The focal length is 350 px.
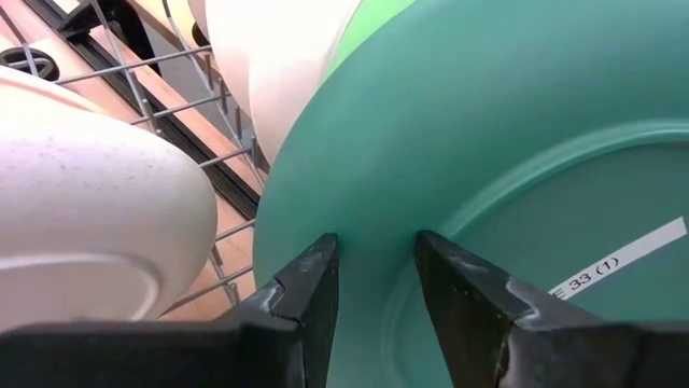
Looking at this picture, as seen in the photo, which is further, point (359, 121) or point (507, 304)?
point (359, 121)

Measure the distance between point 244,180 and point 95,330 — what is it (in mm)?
300

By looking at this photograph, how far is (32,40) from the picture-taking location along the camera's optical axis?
1.191 ft

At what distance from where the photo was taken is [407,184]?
103 mm

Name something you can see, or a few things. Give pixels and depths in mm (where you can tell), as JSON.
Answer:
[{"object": "teal plate", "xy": [486, 162], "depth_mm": 100}, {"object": "speckled white dish", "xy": [97, 205]}]

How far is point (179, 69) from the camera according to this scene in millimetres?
382

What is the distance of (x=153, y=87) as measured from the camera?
1.192 ft

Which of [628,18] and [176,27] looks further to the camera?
[176,27]

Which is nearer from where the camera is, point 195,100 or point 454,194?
point 454,194

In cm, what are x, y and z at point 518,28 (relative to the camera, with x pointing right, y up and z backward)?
(4.6, 4.3, -9.1)

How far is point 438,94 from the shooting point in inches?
3.79

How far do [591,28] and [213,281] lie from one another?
0.913 feet

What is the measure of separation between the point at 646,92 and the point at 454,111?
0.050m

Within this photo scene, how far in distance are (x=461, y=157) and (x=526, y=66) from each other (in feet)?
0.095

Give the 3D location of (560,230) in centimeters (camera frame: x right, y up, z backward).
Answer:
(6.9, -1.2, -10.9)

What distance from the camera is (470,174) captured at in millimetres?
102

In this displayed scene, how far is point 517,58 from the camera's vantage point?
9.2 centimetres

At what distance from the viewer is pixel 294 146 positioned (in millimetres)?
111
